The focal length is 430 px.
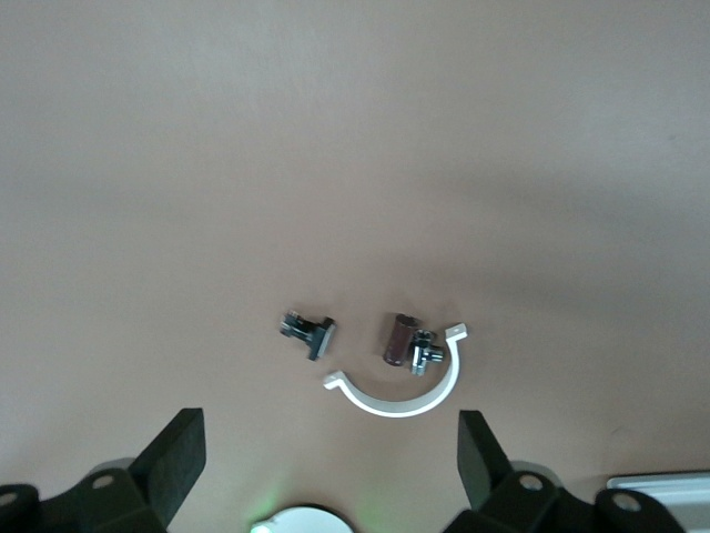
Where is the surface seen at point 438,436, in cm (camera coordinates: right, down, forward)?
(11.4, 23.6, 61.1)

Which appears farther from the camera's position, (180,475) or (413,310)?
(413,310)

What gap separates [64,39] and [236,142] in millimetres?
213

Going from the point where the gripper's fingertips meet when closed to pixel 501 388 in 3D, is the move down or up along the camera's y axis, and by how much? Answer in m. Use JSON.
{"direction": "down", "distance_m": 0.095}

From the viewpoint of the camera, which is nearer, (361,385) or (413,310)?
(413,310)

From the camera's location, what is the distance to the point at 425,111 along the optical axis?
18.38 inches

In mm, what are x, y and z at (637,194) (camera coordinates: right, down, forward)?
(314, -86, 480)

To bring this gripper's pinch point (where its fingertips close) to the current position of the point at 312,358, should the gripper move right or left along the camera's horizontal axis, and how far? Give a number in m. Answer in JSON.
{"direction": "left", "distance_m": 0.049}

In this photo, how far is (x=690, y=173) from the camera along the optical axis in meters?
0.468

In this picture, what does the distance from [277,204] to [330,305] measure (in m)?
0.143

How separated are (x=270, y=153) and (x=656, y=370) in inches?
21.92

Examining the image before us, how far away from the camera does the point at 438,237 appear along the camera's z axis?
514mm

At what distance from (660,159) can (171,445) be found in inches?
21.37

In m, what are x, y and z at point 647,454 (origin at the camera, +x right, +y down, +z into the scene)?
(0.404, 0.257, 0.597)

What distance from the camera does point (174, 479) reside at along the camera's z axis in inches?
4.99

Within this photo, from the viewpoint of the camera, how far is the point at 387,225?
20.22 inches

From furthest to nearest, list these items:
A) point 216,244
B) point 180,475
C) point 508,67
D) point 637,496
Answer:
1. point 216,244
2. point 508,67
3. point 180,475
4. point 637,496

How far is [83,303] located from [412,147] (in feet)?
1.579

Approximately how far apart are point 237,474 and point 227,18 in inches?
24.51

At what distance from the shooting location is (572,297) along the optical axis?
0.527m

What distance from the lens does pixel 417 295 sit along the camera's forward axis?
1.777 ft

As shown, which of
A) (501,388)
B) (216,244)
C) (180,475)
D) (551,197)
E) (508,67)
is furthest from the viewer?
(501,388)

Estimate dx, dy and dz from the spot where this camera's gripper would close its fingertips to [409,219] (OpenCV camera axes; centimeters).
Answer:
(7.1, -12.4, 34.5)

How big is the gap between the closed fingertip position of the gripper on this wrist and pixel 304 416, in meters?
0.481

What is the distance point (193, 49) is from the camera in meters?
0.463

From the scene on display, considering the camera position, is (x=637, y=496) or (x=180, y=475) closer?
(x=637, y=496)

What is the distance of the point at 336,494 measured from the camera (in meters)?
0.663
